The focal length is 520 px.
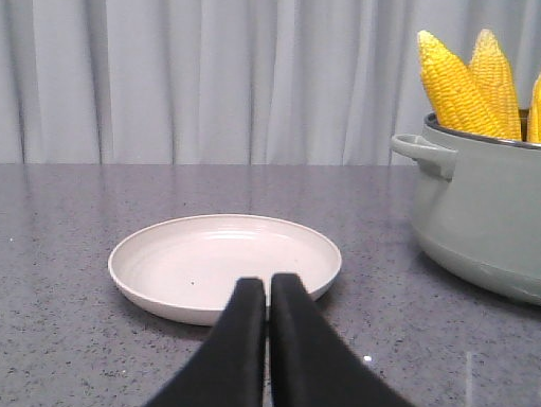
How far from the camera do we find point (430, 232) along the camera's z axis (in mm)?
458

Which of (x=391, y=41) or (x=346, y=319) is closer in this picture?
(x=346, y=319)

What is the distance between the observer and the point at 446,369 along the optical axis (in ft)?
1.155

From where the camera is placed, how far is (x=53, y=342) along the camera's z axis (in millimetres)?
370

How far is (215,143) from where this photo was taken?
0.871m

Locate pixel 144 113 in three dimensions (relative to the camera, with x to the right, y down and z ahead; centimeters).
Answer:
(-20.5, -14.6, 84.6)

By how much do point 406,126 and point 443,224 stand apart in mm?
466

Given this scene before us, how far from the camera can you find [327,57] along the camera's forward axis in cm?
84.4

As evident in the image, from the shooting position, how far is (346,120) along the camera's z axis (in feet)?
2.870

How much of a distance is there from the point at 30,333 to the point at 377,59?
661 mm

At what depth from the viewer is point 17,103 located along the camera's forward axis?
84.1 cm

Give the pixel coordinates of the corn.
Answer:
[468,85]

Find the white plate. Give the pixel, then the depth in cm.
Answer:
(226, 265), 47.6 cm

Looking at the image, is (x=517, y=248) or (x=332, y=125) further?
(x=332, y=125)

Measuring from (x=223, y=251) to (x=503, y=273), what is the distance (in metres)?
0.241

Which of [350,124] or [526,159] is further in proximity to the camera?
[350,124]

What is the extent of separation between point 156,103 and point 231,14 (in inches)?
7.32

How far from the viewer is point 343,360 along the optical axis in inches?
3.23

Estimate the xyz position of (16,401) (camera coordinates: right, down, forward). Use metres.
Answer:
(-0.149, 0.115, 0.313)
